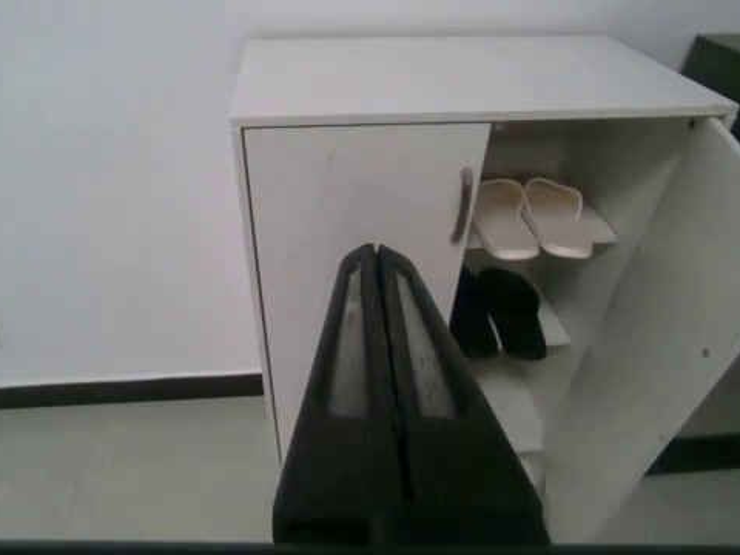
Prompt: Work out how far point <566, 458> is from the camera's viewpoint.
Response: Approx. 0.777 m.

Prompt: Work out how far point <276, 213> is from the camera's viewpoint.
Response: Approx. 0.453 m.

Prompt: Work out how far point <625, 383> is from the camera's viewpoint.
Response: Approx. 0.630 m.

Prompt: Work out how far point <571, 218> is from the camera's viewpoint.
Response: Approx. 0.629 m.

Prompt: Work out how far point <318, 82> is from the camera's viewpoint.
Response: Approx. 0.460 m.

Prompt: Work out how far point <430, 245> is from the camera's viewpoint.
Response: Approx. 0.513 m.

